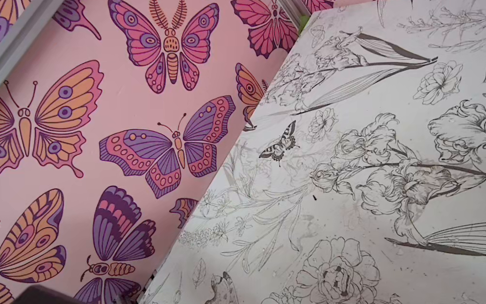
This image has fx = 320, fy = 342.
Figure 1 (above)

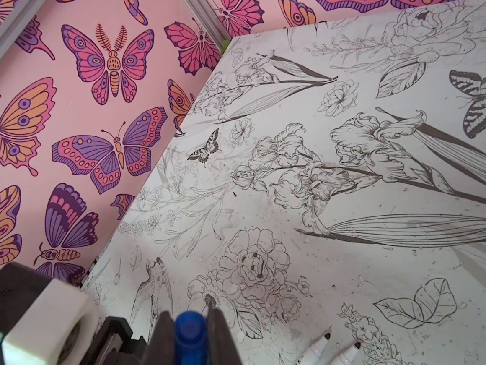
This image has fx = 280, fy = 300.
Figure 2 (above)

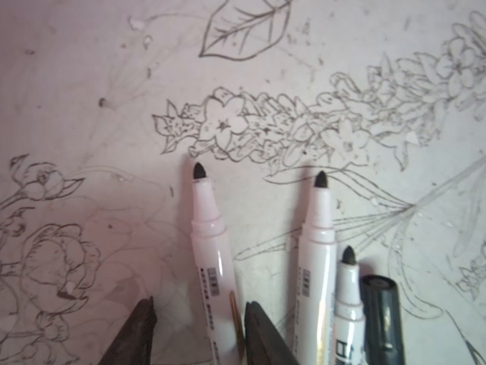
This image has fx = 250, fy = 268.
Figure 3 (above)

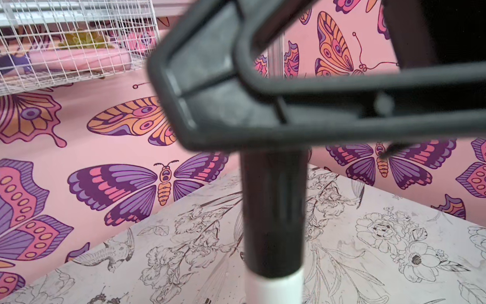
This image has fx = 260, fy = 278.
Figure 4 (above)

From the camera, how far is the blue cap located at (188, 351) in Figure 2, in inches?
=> 3.4 inches.
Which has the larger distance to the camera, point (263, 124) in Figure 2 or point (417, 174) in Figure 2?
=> Point (263, 124) in Figure 2.
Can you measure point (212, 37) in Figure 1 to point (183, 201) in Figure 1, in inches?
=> 13.3 inches.
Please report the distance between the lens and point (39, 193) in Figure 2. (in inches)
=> 21.8 inches.
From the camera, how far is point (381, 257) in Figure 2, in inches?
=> 13.7 inches.
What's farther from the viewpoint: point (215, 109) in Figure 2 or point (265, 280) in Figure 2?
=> Point (215, 109) in Figure 2.
